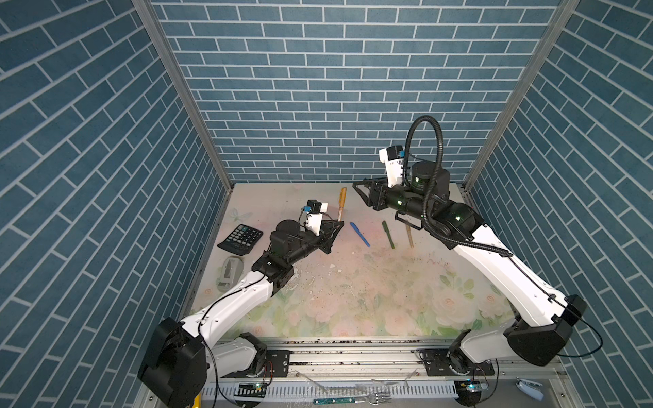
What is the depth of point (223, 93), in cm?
91.7
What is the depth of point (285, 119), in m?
0.997
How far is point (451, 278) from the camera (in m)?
0.938
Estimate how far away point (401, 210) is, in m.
0.560
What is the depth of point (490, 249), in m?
0.429
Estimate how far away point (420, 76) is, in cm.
88.0
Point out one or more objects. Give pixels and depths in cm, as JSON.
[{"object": "tan pen", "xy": [407, 224], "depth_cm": 55.0}, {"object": "green pen", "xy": [385, 226], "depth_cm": 107.3}, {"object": "blue pen cap", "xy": [354, 226], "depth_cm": 107.8}, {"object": "black calculator", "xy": [241, 241], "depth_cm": 100.7}]
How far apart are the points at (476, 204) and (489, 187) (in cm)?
13.1
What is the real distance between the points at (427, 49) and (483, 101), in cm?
31.5
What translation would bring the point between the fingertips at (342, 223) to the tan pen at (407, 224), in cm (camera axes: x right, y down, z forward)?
14.1, -0.9, -19.7
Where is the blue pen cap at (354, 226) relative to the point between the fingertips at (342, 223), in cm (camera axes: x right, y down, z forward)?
5.4, 3.4, 33.1
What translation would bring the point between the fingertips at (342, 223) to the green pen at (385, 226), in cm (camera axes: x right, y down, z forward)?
18.8, 3.5, 32.6
